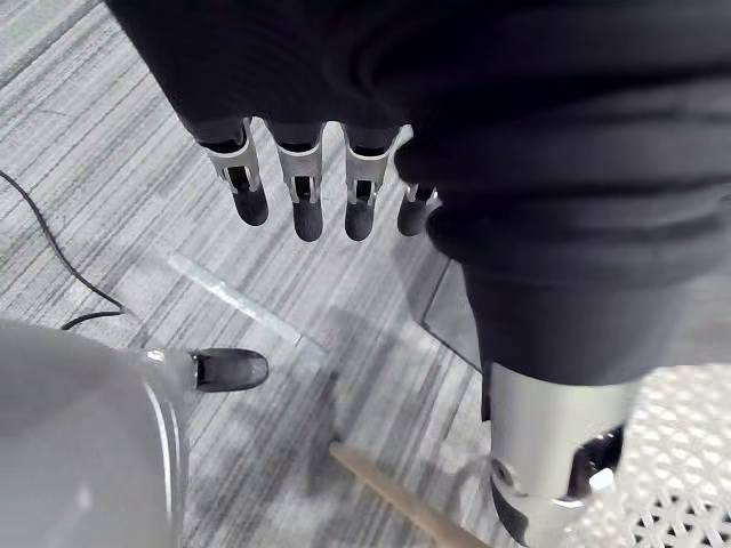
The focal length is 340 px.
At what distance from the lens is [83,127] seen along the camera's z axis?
1.771ft

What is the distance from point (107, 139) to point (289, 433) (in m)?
0.552

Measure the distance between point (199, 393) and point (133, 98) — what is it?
0.497 m

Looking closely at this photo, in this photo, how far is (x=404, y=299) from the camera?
0.682 m

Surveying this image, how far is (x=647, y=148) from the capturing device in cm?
3.9

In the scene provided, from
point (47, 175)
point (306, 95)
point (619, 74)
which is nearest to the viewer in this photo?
point (619, 74)

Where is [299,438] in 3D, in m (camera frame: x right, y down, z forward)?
(-0.122, 0.251, 0.564)

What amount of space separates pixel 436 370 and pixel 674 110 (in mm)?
678

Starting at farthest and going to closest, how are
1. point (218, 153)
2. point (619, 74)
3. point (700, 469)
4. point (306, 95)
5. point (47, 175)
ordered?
point (47, 175) → point (700, 469) → point (218, 153) → point (306, 95) → point (619, 74)

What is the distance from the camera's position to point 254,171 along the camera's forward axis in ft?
0.485

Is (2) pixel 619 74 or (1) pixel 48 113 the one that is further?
(1) pixel 48 113

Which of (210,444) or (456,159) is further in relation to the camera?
(210,444)

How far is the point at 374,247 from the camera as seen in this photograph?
676mm

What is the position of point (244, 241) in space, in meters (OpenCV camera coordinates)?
(-0.221, -0.075, 0.589)

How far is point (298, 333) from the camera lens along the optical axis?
0.594 metres

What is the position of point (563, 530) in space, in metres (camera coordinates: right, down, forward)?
(0.034, 0.045, 0.063)

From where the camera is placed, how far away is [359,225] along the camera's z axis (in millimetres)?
178

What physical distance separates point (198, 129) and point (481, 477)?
0.768 meters

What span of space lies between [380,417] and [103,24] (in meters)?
0.836

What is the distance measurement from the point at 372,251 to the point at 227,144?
1.813 ft

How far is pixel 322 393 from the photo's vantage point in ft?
1.940

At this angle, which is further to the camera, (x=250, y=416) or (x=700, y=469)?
(x=250, y=416)

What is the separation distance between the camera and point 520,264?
4.8 cm
